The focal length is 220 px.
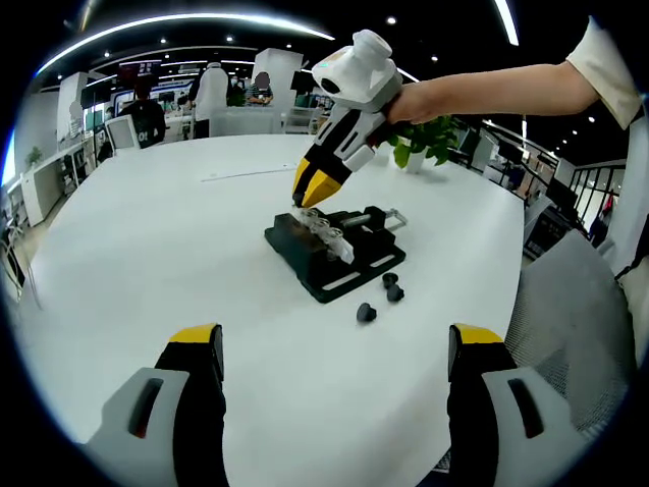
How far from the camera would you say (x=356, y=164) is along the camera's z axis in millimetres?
210

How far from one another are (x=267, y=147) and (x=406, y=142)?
518mm

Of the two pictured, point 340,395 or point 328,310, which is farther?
point 328,310

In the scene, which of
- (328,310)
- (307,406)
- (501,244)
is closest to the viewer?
(307,406)

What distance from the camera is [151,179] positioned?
0.40m

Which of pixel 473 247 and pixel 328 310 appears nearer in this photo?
pixel 328 310

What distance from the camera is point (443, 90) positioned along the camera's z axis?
0.532ft

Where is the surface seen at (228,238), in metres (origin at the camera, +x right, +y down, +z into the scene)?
(-0.127, -0.005, 0.265)

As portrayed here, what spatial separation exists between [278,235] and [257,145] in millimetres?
690

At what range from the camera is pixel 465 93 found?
153 millimetres

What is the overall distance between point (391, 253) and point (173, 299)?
27.4 cm

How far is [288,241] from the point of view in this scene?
0.23m

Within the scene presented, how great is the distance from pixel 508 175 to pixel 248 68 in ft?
21.59

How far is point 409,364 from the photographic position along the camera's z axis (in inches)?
6.17

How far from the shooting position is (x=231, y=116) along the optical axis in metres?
1.10

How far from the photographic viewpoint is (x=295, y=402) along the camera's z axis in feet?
0.40

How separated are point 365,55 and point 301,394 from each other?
285 millimetres

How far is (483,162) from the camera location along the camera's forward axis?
3.33 meters

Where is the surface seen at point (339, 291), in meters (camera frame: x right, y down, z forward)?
(0.016, 0.050, 0.217)

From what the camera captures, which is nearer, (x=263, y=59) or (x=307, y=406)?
(x=307, y=406)

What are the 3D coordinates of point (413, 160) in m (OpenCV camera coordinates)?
(0.320, -0.300, 0.690)

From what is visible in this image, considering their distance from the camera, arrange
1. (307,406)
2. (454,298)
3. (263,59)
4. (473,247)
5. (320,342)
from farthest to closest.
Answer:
1. (263,59)
2. (473,247)
3. (454,298)
4. (320,342)
5. (307,406)

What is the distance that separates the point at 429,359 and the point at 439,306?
3.04 inches
